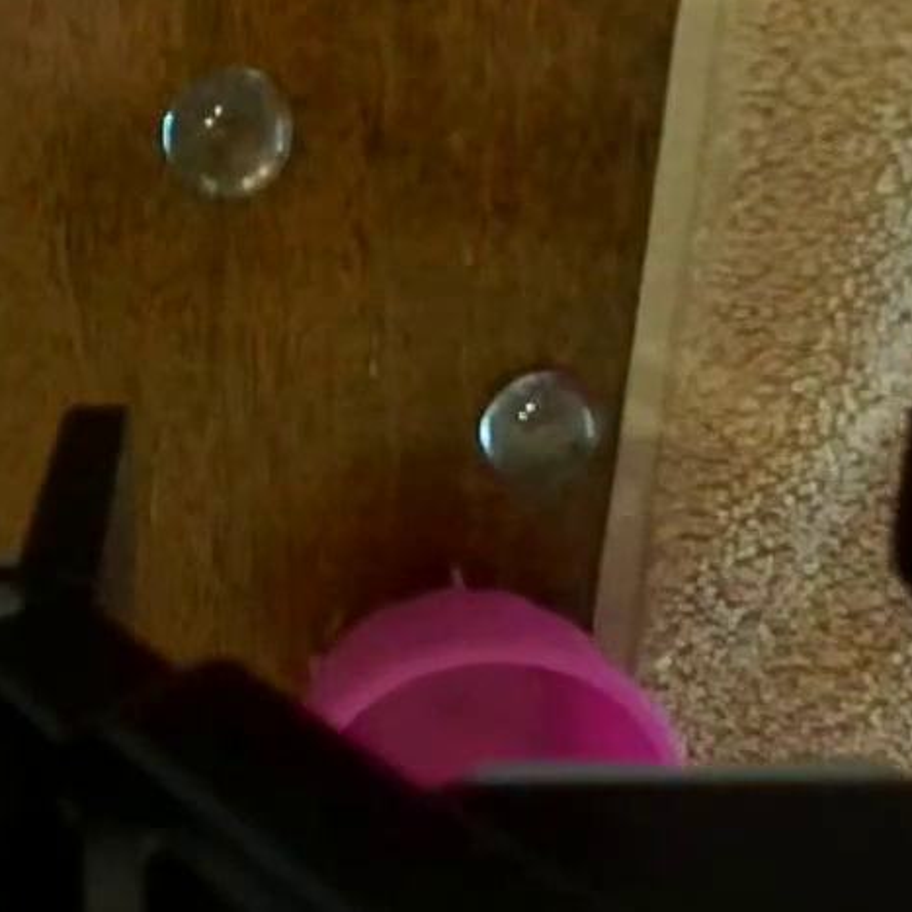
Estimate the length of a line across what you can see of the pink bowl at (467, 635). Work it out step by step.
Physical size ≈ 4.6 cm
Edge pixels: (306, 689), (615, 664)
Size in pixels = √((615 - 306)² + (689 - 664)²) = 310 px
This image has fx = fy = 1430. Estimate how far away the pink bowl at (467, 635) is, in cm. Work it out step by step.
Distance = focal length · physical size / size in pixels = 1430 · 4.6 / 310 = 21.2 cm
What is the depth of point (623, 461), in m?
0.227
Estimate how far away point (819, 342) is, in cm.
22.0
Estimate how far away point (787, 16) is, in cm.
20.7
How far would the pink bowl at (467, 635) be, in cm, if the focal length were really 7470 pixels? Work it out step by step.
Distance = focal length · physical size / size in pixels = 7470 · 4.6 / 310 = 110.8 cm
